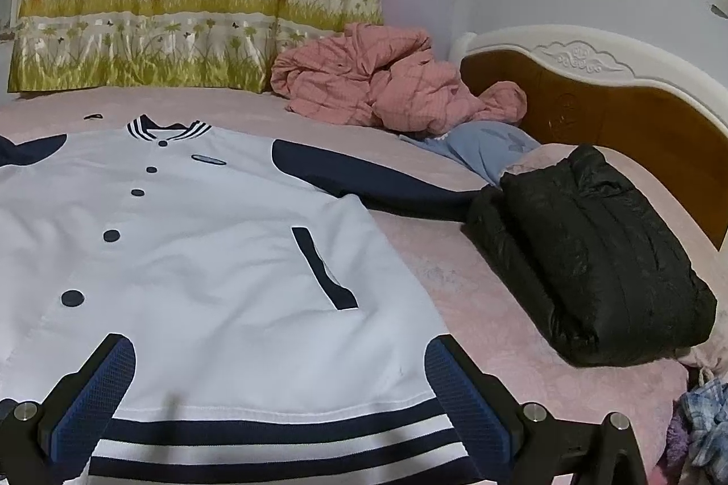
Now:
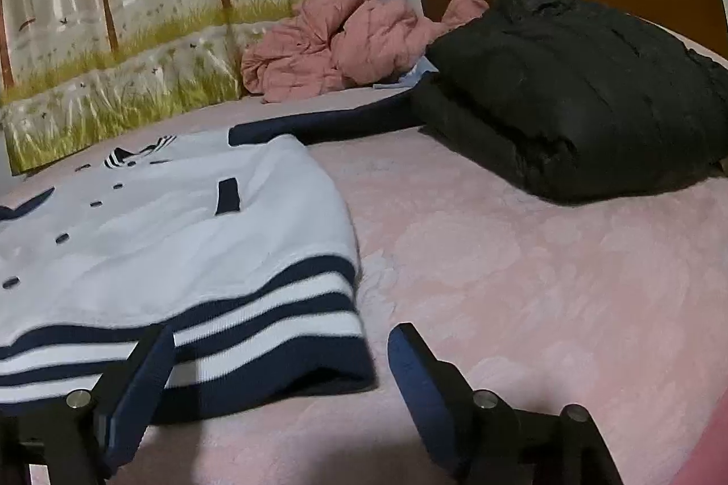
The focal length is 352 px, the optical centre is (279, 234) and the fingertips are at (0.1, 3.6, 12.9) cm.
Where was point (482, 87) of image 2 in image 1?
[547, 251]
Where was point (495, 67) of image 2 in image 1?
[565, 245]
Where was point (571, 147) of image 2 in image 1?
[597, 341]
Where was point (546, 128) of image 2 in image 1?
[586, 320]
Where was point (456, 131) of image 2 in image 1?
[509, 267]
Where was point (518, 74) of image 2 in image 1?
[581, 264]
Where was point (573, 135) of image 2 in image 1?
[599, 330]
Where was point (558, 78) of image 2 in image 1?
[603, 283]
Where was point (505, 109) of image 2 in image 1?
[561, 284]
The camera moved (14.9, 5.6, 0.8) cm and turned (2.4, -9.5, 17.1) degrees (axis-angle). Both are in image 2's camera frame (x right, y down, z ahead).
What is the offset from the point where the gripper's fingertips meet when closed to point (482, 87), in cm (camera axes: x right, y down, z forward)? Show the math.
Match in image 1: (547, 251)
Lens distortion: too large to triangulate
Depth by eye ≈ 22.4 cm
Right of the camera ≈ 15.8 cm
Down from the camera ≈ -11.6 cm
From the fingertips = (right, down, depth) − fingertips = (15.8, -11.6, 22.4) − (0.1, 3.6, 12.9) = (15.7, -15.2, 9.5) cm
Is that point where the fingertips would close? no
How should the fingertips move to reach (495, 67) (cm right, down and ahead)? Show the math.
Match in image 1: (565, 245)
Lens distortion: too large to triangulate
Depth by eye ≈ 20.3 cm
Right of the camera ≈ 16.0 cm
Down from the camera ≈ -12.4 cm
From the fingertips = (right, down, depth) − fingertips = (16.0, -12.4, 20.3) − (0.1, 3.6, 12.9) = (15.9, -16.0, 7.4) cm
Is that point where the fingertips would close? no
